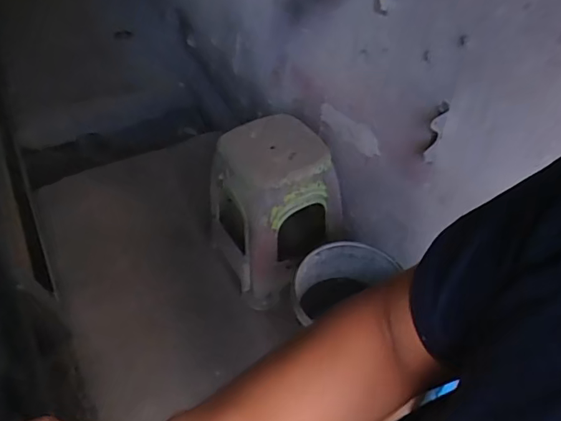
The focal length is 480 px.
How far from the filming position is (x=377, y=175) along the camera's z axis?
5.245 feet

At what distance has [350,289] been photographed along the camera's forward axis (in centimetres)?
158.4

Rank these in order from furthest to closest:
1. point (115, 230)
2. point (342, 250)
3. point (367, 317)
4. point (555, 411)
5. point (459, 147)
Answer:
point (115, 230)
point (342, 250)
point (459, 147)
point (367, 317)
point (555, 411)

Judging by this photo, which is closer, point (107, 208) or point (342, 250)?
point (342, 250)

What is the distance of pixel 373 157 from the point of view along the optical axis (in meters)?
1.584

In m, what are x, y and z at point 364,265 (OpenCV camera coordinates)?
(0.258, 0.170, 1.471)

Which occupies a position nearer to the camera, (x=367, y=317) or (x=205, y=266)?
(x=367, y=317)

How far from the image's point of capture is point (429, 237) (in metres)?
1.395

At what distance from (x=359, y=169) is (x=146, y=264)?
0.868m

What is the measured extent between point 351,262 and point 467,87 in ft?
2.015

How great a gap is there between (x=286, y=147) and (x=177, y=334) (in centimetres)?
74.1

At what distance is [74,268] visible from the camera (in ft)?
5.668

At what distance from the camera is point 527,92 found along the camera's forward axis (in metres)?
0.956

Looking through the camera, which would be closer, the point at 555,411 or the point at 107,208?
the point at 555,411

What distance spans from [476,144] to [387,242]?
571 millimetres

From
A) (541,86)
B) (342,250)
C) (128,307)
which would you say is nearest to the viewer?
(541,86)

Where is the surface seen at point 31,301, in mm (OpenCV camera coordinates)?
(-597, 219, 1146)

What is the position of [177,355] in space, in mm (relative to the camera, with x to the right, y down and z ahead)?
(-345, 488, 1611)

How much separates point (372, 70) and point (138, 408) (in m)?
1.318

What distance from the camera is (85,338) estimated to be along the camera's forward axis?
162.1 cm

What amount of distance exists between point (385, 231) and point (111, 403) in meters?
1.050

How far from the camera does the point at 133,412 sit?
1.511 metres

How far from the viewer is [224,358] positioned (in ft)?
5.205
